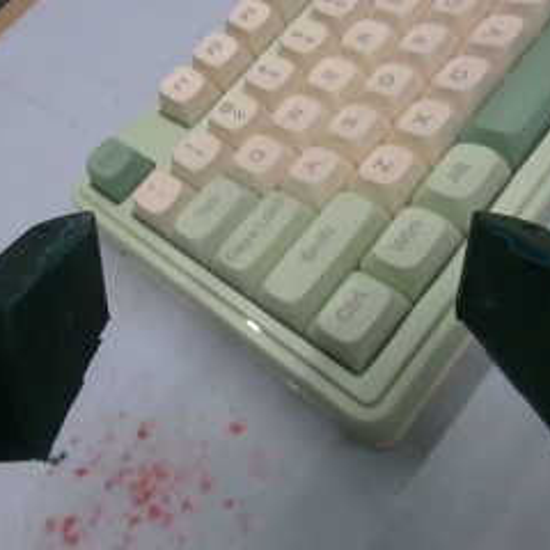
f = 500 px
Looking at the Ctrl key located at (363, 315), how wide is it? 1.7 cm
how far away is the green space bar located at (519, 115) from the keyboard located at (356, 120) 4.4 cm
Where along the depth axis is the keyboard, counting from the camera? 15.1 cm
